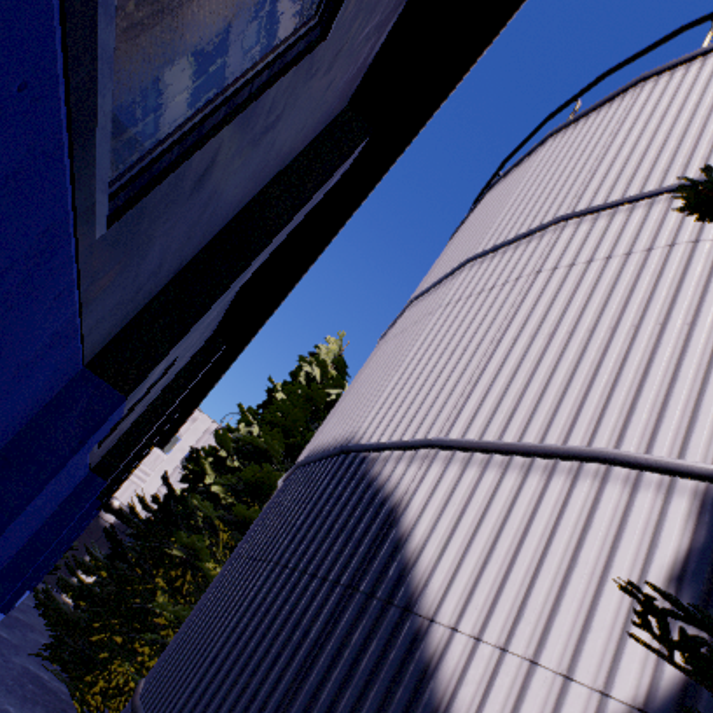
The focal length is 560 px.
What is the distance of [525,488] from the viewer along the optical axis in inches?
147

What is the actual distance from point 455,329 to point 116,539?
14.5 m

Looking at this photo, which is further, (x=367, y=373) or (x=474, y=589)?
(x=367, y=373)

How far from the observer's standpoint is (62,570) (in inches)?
1441

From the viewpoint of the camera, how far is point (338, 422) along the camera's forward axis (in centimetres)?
709

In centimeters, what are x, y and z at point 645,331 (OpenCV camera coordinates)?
(217, -18, 411)

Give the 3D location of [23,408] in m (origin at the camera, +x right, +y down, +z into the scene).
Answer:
(-2.79, 0.45, 4.80)

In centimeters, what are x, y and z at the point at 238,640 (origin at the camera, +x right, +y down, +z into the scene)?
(-100, 243, 466)

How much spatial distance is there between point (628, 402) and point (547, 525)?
1038 millimetres

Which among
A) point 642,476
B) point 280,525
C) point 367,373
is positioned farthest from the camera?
point 367,373

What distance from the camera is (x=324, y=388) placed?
21.4 meters

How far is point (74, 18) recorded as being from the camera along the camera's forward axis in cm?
196

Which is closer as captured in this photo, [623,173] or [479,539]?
[479,539]

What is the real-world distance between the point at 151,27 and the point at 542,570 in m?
3.45

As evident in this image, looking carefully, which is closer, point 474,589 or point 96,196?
point 96,196

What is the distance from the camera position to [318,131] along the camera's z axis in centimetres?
763

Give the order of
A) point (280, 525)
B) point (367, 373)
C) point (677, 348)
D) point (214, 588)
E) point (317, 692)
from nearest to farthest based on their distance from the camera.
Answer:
point (317, 692) < point (677, 348) < point (280, 525) < point (214, 588) < point (367, 373)

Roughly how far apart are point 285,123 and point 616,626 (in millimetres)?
5062

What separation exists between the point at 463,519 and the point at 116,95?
3240 millimetres

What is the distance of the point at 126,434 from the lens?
14.9 m

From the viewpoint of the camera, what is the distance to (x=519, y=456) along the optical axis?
13.0 feet

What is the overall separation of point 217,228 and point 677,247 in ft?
15.1

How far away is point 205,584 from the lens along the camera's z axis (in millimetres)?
17281
